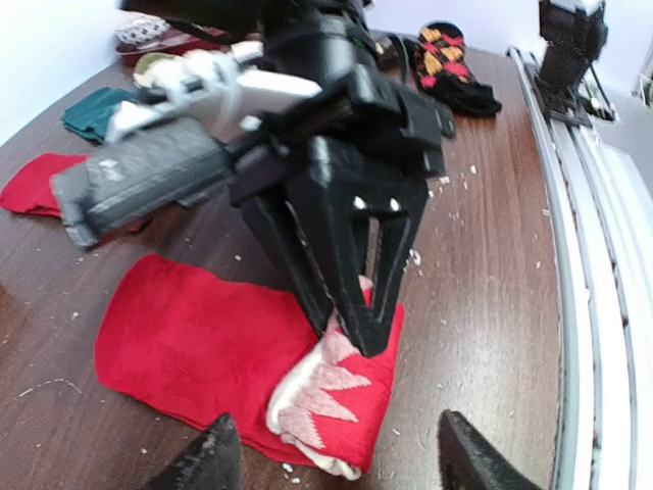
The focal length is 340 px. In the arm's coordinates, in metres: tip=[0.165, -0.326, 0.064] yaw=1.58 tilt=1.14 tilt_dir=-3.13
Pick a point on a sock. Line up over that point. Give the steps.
Sock: at (445, 77)
Where the gripper would land: (339, 439)
Offset right in the picture: about 0.110 m
Offset up in the picture: about 0.322 m
Picture right, in the arm's axes = (cos(yaw), sin(yaw)) = (cos(1.58), sin(1.58)) = (-0.009, 1.000)
Picture up, in the arm's axes = (-sin(yaw), cos(yaw)) = (-1.000, -0.009)
Move = offset right * picture right + offset up * picture up = 0.110 * (-0.009, 1.000) + 0.322 * (-1.000, -0.009) = (-0.323, 0.107) m
Goal = tip + move = (0.165, -0.326) + (-0.323, 0.107) = (-0.158, -0.219) m
Distance to move = sqrt((-0.323)^2 + 0.107^2) = 0.340 m
Lined up before the move (within 0.02 m)? 0.340 >= 0.02, so no
